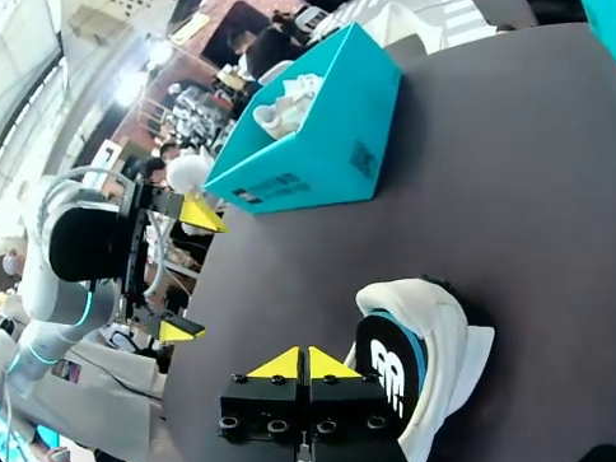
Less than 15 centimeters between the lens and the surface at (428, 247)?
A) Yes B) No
B)
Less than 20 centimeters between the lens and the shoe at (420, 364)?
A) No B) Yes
B)
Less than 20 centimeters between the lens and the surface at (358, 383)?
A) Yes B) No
A)
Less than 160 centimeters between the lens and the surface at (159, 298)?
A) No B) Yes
A)
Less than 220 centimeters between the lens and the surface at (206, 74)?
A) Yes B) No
B)
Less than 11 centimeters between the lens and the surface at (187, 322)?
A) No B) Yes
A)
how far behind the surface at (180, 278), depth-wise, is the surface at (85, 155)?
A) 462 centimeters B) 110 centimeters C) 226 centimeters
C)
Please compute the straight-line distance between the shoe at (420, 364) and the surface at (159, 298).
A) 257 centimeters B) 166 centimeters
A)
